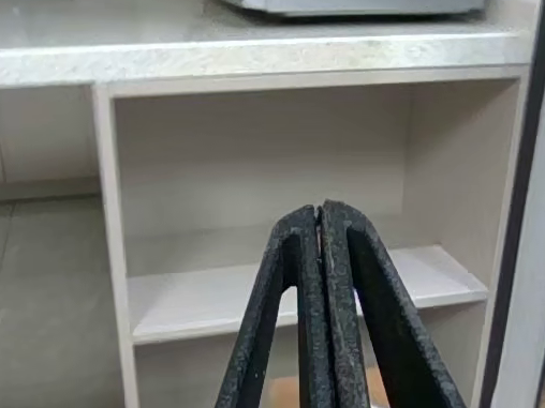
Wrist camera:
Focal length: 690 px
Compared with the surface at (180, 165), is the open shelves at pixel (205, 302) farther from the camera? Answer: No.
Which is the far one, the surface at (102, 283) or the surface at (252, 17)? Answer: surface at (102, 283)
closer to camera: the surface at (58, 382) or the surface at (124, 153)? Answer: surface at (124, 153)
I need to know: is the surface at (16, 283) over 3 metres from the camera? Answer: No.
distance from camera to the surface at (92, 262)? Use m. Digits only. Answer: 2.13
